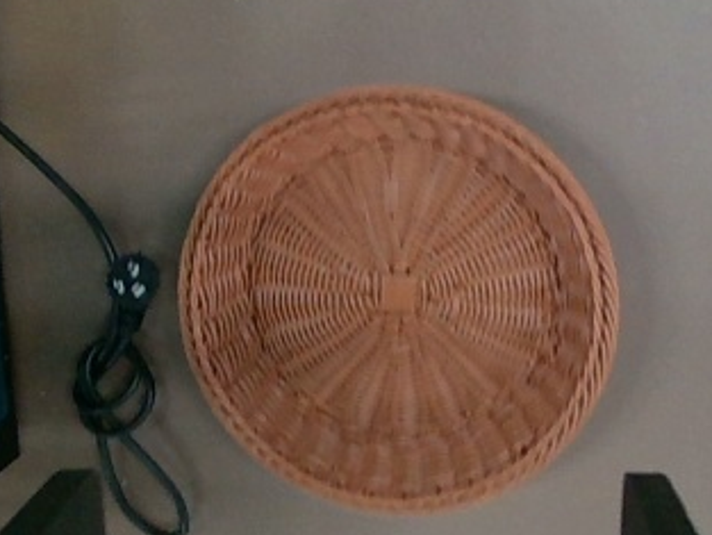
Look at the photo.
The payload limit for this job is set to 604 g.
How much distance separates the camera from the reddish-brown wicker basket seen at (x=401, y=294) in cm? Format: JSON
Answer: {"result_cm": 62.6}
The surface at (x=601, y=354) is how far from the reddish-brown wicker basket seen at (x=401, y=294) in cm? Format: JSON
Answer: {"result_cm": 14.5}
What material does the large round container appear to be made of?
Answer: Woven wicker or rattan
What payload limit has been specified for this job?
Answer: 604 g
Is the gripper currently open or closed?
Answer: The gripper is open.
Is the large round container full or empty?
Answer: Empty
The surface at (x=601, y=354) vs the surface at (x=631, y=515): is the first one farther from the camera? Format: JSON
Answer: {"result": true}
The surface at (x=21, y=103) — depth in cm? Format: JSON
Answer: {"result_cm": 65.5}
